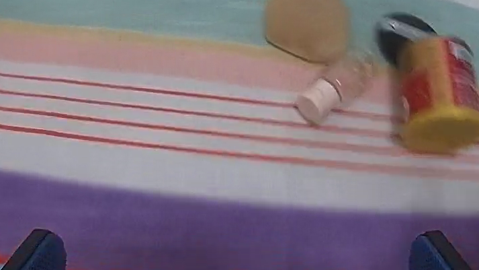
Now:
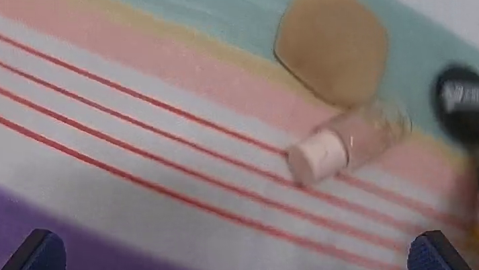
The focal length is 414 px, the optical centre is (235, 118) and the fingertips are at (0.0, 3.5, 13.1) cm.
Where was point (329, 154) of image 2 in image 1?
[326, 97]
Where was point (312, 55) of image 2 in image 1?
[292, 33]
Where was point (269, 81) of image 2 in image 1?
[267, 59]
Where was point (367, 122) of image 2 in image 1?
[346, 69]
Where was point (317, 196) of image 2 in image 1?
[326, 130]
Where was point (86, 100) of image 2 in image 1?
[143, 107]
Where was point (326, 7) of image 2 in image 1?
out of view
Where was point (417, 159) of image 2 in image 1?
[393, 87]
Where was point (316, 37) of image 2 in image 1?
[292, 19]
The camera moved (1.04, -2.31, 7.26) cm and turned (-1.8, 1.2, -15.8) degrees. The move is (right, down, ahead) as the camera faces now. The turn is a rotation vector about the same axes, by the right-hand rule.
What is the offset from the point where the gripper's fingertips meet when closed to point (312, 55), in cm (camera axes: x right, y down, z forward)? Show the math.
Same point in image 1: (292, 33)
Lens distortion: small
Corrected for the turn = (292, 33) rotated by (1.8, -1.2, 15.8) degrees = (306, 37)
Shift in y = 37 - 55 = -18 px
Pixels from centre = 37 - 118 = -81 px
Depth = (focal length · move down - pixels from centre · move ahead) / shift = (414 · (-2.31) - (-81) · 7.26) / (-18) = (-956.34 - (-588.06)) / (-18) = -368.28 / (-18) = 20.5 cm
Right of the camera = (x - centre x) · depth / focal length = (312 - 235) · 20.5 / 414 = 3.8 cm
Down from the camera = (y - centre y) · depth / focal length = (55 - 118) · 20.5 / 414 = -3.1 cm
From the fingertips = (right, down, depth) - fingertips = (3.8, -3.1, 20.5) - (0.0, 3.5, 13.1) = (3.8, -6.6, 7.4) cm
Between the fingers? no
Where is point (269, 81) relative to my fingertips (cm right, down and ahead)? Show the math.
Same point in image 1: (267, 59)
Lens distortion: small
Corrected for the turn = (267, 59) rotated by (1.8, -1.2, 15.8) degrees = (275, 56)
Shift in y = 56 - 81 = -25 px
Pixels from centre = 56 - 118 = -62 px
Depth = (focal length · move down - pixels from centre · move ahead) / shift = (414 · (-2.31) - (-62) · 7.26) / (-25) = (-956.34 - (-450.12)) / (-25) = -506.22 / (-25) = 20.2 cm
Right of the camera = (x - centre x) · depth / focal length = (269 - 235) · 20.2 / 414 = 1.7 cm
Down from the camera = (y - centre y) · depth / focal length = (81 - 118) · 20.2 / 414 = -1.8 cm
From the fingertips = (right, down, depth) - fingertips = (1.7, -1.8, 20.2) - (0.0, 3.5, 13.1) = (1.7, -5.3, 7.1) cm
Between the fingers? no
